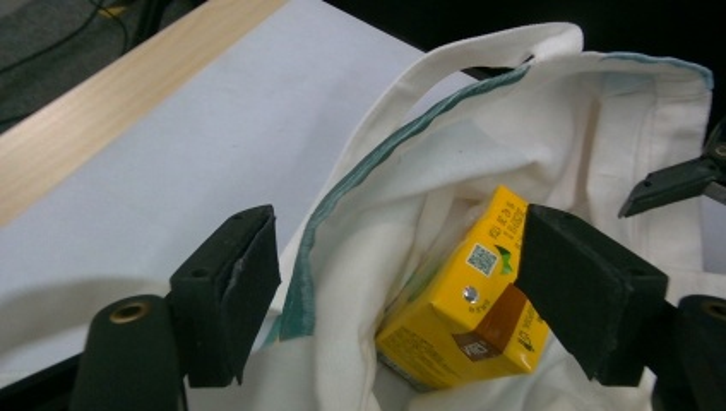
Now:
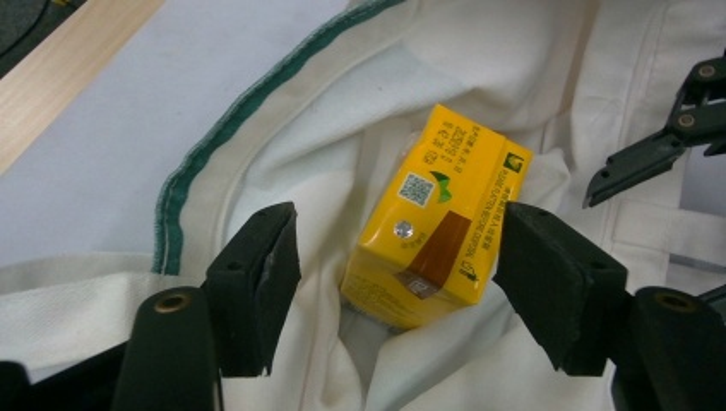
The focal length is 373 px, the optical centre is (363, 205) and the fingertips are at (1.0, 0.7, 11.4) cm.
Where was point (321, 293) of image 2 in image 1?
[364, 340]
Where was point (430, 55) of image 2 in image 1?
[496, 130]
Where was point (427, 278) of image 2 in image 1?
[489, 343]
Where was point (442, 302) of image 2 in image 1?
[495, 366]
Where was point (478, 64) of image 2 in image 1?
[534, 142]
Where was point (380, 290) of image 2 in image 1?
[427, 346]
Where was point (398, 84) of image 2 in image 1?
[473, 151]
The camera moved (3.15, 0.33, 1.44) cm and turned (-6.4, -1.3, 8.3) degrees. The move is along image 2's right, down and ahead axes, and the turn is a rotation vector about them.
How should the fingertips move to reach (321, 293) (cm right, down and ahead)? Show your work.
Match in image 1: (364, 340)
Lens distortion: small
Without the rotation = (364, 340) rotated by (6.4, 1.3, -8.3) degrees = (388, 293)
Parallax in x = 388 − 321 = 67 px
Pixels from centre = 388 − 363 = 25 px
Depth = (focal length × move right − pixels from centre × move ahead) ÷ parallax = (373 × 3.15 − 25 × 1.44) ÷ 67 = (1174.95 − 36) ÷ 67 = 1138.95 ÷ 67 = 17.0 cm
Right of the camera = (x − centre x) × depth ÷ focal length = (321 − 363) × 17.0 ÷ 373 = -1.9 cm
Down from the camera = (y − centre y) × depth ÷ focal length = (293 − 205) × 17.0 ÷ 373 = 4.0 cm
From the fingertips = (right, down, depth) − fingertips = (-1.9, 4.0, 17.0) − (1.0, 0.7, 11.4) = (-2.9, 3.3, 5.6) cm
Would closing now pinch that exact spot? no
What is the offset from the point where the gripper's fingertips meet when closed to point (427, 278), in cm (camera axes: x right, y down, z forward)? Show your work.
Match in image 1: (489, 343)
Lens distortion: small
Without the rotation = (489, 343) rotated by (6.4, 1.3, -8.3) degrees = (510, 279)
Parallax in x = 510 − 427 = 83 px
Pixels from centre = 510 − 363 = 147 px
Depth = (focal length × move right − pixels from centre × move ahead) ÷ parallax = (373 × 3.15 − 147 × 1.44) ÷ 83 = (1174.95 − 211.68) ÷ 83 = 963.27 ÷ 83 = 11.6 cm
Right of the camera = (x − centre x) × depth ÷ focal length = (427 − 363) × 11.6 ÷ 373 = 2.0 cm
Down from the camera = (y − centre y) × depth ÷ focal length = (278 − 205) × 11.6 ÷ 373 = 2.3 cm
From the fingertips = (right, down, depth) − fingertips = (2.0, 2.3, 11.6) − (1.0, 0.7, 11.4) = (1.0, 1.6, 0.2) cm
Would closing now pinch that exact spot? maybe
